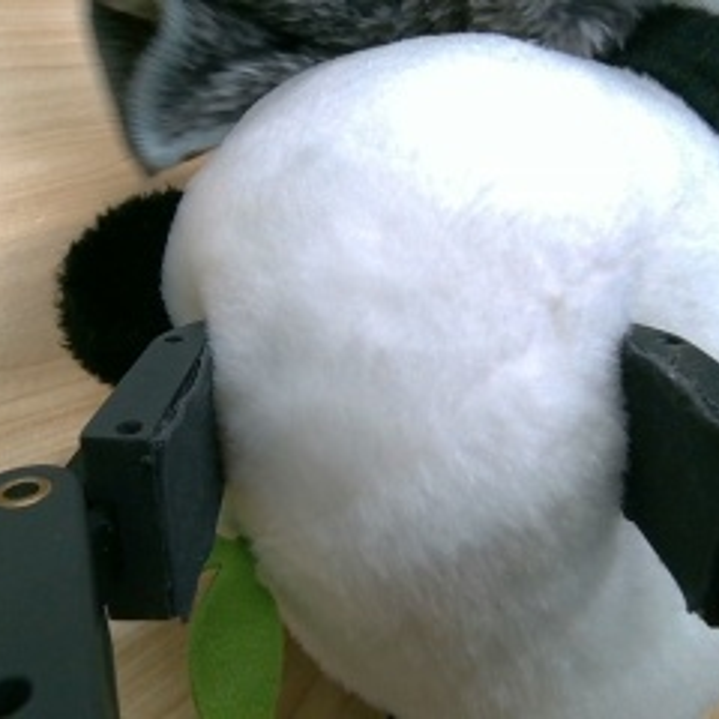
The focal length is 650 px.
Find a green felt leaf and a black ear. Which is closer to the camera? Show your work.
Green felt leaf: pixel (235, 630), depth: about 9.7 cm
Black ear: pixel (112, 313), depth: about 17.4 cm
Depths: 9.7 < 17.4
Closer: green felt leaf
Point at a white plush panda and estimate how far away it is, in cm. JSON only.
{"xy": [480, 199], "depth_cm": 9.2}
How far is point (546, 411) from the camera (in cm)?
8.7
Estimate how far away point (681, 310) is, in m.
0.098
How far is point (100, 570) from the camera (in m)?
0.070
